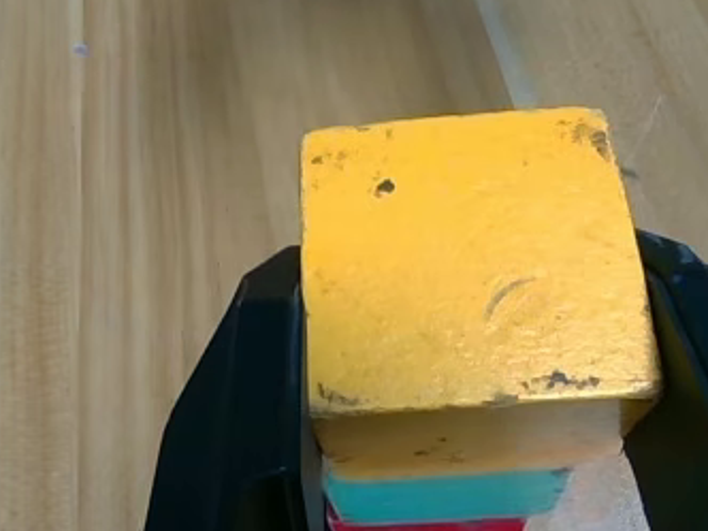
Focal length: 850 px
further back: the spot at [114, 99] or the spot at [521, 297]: The spot at [114, 99]
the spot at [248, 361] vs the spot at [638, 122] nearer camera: The spot at [248, 361]
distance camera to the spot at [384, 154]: 107 millimeters
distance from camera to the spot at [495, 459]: 114 millimeters
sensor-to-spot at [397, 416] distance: 95 millimeters
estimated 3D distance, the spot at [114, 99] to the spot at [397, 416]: 219 millimeters
